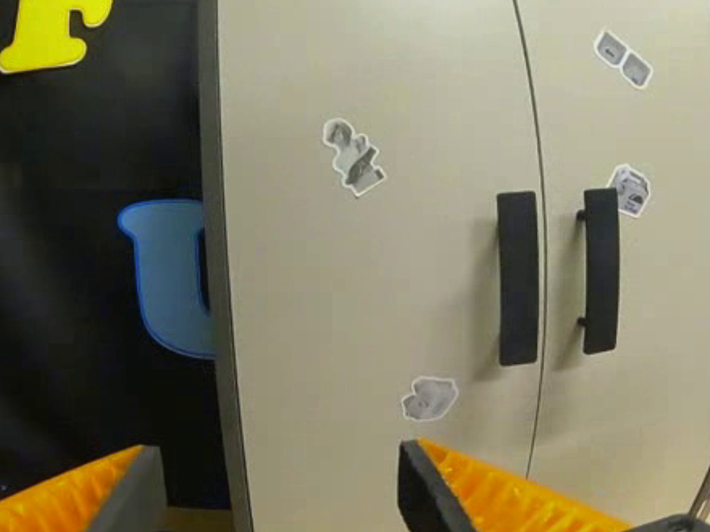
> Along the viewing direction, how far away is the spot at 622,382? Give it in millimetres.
It's about 432 mm away.
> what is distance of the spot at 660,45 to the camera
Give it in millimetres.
Looks like 404 mm.
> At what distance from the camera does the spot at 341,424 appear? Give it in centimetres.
That's 41.4 cm.
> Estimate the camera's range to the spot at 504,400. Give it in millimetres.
421 mm.
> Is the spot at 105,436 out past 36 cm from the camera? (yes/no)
yes
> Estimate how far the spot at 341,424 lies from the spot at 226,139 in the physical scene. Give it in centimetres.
Best guess: 28.1 cm.
